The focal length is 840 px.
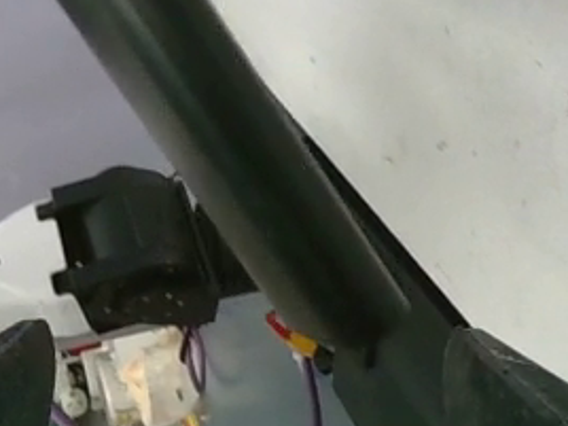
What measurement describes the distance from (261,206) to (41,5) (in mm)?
629

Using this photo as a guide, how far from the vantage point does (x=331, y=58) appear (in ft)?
1.481

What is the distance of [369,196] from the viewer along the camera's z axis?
43.4 centimetres

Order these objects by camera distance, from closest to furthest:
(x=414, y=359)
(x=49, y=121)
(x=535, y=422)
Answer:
1. (x=535, y=422)
2. (x=414, y=359)
3. (x=49, y=121)

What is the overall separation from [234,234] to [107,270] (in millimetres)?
332

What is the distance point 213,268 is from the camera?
474 millimetres

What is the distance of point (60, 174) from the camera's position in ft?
2.535

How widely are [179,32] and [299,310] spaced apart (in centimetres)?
4.1

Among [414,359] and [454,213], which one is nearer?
[454,213]

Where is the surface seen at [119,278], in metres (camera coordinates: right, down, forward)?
(-0.086, 0.035, 0.435)

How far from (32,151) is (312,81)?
0.364 metres

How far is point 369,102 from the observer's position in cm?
41.4

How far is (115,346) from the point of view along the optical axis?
0.950 m

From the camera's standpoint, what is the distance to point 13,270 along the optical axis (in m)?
0.439

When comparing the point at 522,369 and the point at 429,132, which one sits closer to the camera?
the point at 522,369

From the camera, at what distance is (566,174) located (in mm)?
280

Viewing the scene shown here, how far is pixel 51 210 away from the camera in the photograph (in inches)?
17.89

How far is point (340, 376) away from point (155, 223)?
0.510 feet

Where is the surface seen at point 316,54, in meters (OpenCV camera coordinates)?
(0.018, -0.089, 0.470)

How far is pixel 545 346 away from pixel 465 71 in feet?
0.358

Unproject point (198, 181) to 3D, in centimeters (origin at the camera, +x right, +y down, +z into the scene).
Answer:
(-1.2, -0.4, 11.5)

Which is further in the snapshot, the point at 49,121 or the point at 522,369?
the point at 49,121

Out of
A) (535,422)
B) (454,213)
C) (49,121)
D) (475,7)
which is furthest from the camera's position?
(49,121)
